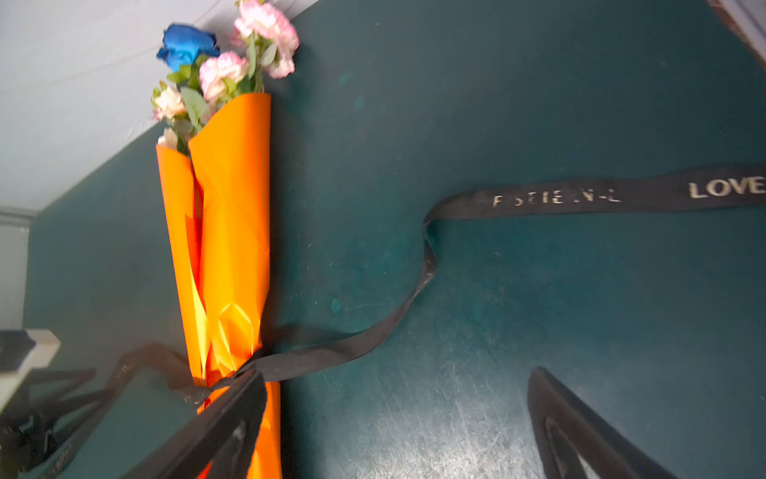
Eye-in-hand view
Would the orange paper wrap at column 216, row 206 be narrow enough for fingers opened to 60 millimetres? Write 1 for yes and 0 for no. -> 0
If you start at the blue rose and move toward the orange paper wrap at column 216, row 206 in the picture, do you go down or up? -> down
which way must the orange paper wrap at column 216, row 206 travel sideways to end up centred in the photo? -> right
